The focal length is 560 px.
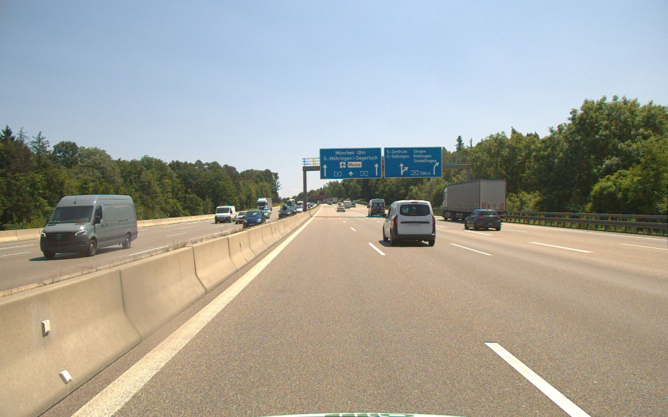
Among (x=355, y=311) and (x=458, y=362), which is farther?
(x=355, y=311)

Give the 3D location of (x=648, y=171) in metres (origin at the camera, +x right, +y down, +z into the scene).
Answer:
(23.11, -2.39, 41.98)

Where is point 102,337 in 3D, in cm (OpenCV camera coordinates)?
(-230, 123, 544)

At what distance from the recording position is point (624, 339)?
655 centimetres

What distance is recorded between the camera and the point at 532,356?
5762mm

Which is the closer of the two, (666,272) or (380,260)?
(666,272)

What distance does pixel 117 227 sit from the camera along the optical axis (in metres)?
26.9

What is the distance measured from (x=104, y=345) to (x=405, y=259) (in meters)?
11.9

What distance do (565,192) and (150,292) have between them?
57.0m

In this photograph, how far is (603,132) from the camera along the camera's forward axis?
54.9m

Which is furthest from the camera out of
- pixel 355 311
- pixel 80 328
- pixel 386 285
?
pixel 386 285

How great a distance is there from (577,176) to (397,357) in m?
58.9

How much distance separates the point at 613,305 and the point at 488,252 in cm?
1000

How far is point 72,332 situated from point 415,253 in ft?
48.0

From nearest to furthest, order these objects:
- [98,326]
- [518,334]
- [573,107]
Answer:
[98,326], [518,334], [573,107]

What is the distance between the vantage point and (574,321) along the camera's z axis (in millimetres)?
7630

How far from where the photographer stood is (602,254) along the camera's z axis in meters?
17.9

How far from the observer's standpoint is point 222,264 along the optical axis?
1203 cm

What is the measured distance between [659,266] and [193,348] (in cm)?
1334

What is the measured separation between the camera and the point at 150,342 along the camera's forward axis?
6.26 metres

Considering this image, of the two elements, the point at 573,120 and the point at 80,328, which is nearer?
the point at 80,328

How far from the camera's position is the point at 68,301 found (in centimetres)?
497

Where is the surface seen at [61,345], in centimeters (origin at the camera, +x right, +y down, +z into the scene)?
(-233, 112, 471)
